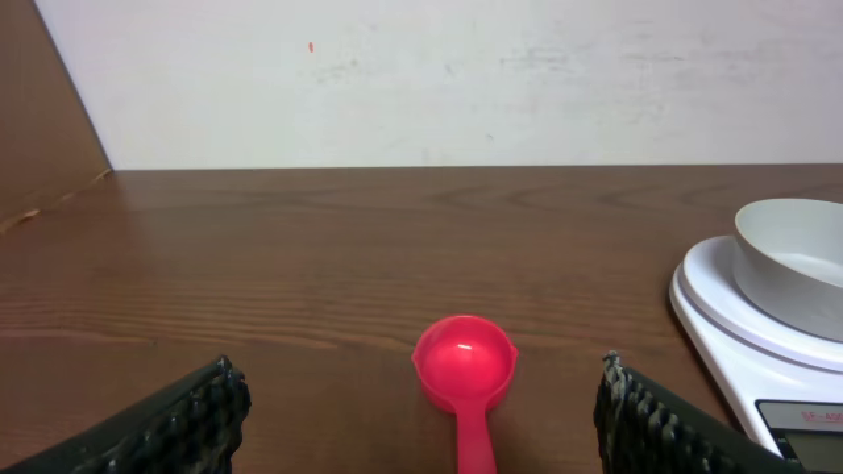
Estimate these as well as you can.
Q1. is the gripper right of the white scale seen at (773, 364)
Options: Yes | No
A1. No

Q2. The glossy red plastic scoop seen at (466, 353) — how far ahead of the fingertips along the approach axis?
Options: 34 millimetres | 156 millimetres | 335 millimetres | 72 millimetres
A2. 156 millimetres

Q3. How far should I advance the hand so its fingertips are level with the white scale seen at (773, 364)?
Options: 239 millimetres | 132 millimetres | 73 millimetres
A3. 132 millimetres

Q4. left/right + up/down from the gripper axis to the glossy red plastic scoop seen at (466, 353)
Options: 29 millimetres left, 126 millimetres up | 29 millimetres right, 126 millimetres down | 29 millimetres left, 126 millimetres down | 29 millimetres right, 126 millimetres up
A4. 29 millimetres right, 126 millimetres down

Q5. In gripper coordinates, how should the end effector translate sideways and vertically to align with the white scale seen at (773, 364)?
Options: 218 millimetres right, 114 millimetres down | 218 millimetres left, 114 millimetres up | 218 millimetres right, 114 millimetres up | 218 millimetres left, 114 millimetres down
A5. 218 millimetres right, 114 millimetres down

